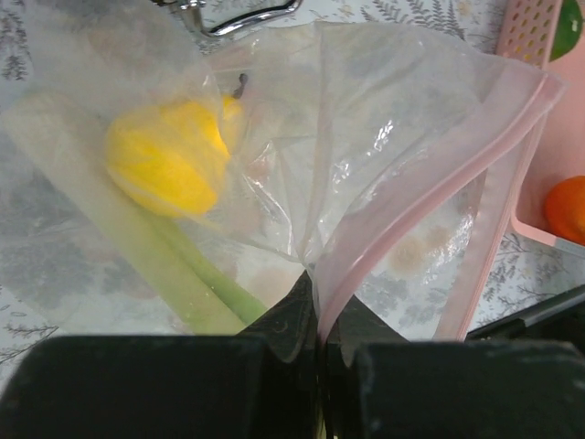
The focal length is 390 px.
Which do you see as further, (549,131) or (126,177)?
(549,131)

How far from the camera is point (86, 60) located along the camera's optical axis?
31.3cm

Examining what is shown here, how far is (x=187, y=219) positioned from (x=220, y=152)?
0.202 feet

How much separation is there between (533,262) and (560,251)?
0.05 metres

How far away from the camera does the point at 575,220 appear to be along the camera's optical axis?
1.335 ft

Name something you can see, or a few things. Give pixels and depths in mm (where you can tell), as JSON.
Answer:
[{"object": "pale-green celery stalk", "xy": [186, 265], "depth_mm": 335}, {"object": "pink zipper", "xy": [397, 233]}, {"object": "yellow lemon", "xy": [164, 155], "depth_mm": 302}, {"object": "green round fruit", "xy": [566, 23], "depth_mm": 381}]

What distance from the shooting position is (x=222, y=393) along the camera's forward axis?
0.104ft

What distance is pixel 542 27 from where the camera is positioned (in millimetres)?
361

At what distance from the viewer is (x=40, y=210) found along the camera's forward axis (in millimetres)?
312

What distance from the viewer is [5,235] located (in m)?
0.31

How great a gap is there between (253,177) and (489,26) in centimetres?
32.6

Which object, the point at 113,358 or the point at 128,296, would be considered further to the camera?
the point at 128,296

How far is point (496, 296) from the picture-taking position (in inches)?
17.38

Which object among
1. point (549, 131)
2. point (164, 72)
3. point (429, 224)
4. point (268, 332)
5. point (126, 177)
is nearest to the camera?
point (268, 332)

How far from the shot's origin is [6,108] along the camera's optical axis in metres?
0.30

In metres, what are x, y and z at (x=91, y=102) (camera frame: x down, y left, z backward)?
(-0.089, 0.153, -0.316)

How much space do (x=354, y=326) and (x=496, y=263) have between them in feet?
1.38

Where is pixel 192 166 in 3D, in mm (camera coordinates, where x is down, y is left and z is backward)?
(-41, 77, -313)
